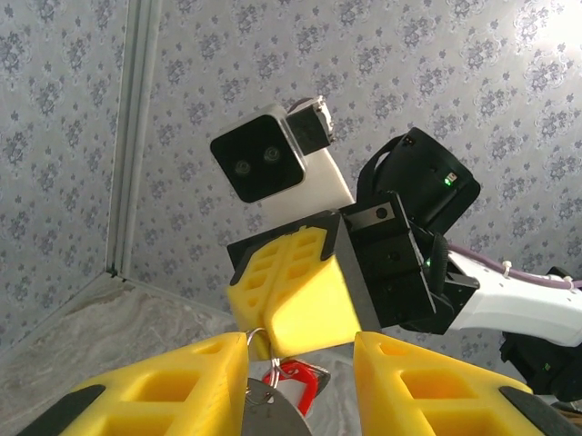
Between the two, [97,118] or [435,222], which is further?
[97,118]

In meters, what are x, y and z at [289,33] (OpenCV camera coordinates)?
(-0.010, -0.333, 0.636)

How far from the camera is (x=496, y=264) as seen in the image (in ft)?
1.127

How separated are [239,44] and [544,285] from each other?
0.608m

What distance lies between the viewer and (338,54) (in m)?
0.638

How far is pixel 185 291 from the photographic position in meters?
0.915

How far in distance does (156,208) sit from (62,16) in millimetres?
419

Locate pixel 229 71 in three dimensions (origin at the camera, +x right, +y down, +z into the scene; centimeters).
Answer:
(-12.6, -28.2, 68.0)

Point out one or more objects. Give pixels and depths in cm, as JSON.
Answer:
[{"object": "red-headed key", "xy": [300, 386], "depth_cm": 13.5}]

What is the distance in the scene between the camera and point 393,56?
626 millimetres

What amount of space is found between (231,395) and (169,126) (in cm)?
74.8

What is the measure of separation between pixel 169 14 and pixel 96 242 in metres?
0.504

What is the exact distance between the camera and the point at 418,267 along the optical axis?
18.2 centimetres

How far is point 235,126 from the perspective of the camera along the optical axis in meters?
0.183

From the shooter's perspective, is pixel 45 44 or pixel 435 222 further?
pixel 45 44

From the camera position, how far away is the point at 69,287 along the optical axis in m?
0.754

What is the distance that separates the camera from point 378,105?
663mm

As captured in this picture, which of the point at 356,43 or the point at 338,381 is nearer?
the point at 356,43
